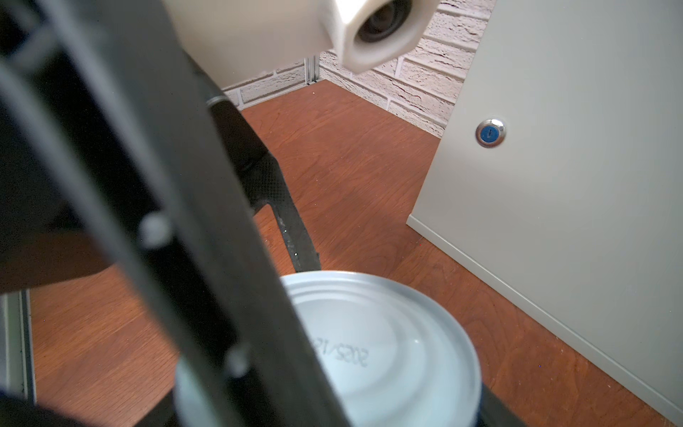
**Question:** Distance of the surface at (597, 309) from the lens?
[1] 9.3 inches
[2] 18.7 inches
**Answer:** [1]

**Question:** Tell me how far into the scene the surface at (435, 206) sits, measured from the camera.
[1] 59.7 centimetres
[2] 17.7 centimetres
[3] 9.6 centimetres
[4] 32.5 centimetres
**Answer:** [4]

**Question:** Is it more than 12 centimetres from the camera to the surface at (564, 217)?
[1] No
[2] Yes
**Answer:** [2]

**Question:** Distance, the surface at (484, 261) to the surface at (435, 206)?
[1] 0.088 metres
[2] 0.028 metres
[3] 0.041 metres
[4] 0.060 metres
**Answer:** [1]

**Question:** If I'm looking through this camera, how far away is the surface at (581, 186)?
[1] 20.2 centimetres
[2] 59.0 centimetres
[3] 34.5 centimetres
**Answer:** [1]

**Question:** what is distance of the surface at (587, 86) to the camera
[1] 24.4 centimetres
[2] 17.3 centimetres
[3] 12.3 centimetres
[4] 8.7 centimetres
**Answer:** [2]

